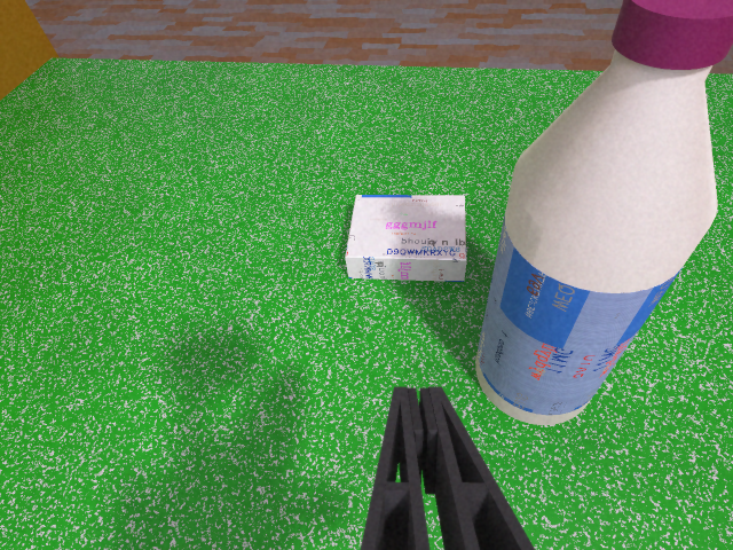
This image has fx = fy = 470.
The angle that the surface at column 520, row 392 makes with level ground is 90 degrees.
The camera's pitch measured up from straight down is 39 degrees.
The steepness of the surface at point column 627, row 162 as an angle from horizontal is 63 degrees.
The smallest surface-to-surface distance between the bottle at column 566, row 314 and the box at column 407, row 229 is 4.3 centimetres.
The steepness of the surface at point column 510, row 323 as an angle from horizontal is 90 degrees.
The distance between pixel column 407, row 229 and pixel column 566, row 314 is 16.8 centimetres.
